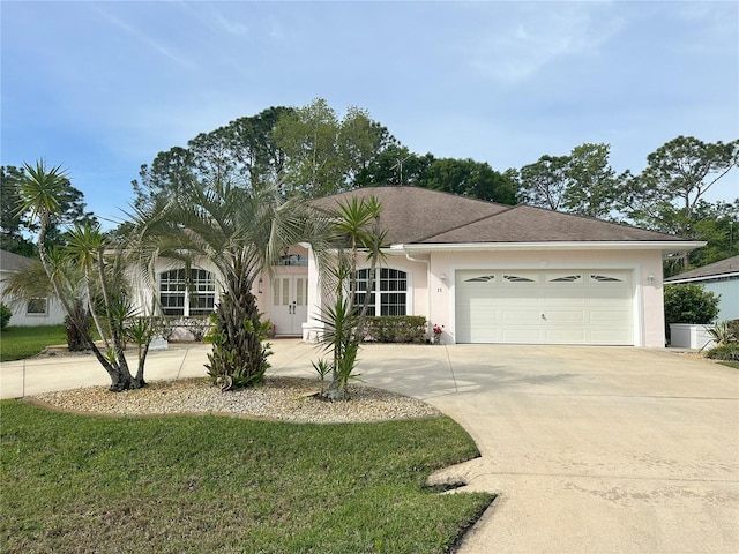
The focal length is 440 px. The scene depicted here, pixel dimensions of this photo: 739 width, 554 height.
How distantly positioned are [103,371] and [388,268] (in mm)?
8706

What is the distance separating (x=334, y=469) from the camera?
14.0ft

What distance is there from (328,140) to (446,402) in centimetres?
3293

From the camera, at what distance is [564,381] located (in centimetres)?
789

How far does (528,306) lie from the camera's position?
44.9 ft

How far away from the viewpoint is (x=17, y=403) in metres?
6.63

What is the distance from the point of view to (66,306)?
297 inches

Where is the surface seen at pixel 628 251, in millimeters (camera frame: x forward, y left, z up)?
(13172, -7783, 780)

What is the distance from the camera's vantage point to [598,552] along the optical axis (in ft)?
9.36

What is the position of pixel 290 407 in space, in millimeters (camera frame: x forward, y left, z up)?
(6039, 1089, -1804)

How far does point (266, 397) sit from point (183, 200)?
3.17 m

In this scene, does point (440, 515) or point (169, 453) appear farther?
point (169, 453)

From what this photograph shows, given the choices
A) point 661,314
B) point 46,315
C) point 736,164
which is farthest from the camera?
point 736,164

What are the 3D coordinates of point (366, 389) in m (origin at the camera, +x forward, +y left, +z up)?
(7.25, 0.05, -1.86)

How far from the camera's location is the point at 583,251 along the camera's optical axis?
43.9ft

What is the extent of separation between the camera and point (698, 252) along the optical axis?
3531cm

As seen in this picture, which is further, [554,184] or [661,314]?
[554,184]

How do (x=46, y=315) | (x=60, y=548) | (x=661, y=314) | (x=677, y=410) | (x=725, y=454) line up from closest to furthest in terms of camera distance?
(x=60, y=548) < (x=725, y=454) < (x=677, y=410) < (x=661, y=314) < (x=46, y=315)

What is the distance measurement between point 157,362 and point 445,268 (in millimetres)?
8591

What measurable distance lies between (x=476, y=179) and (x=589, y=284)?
2547cm

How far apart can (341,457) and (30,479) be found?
2.95 metres

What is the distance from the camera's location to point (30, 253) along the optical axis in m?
38.7

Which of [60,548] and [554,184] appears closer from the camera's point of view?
[60,548]
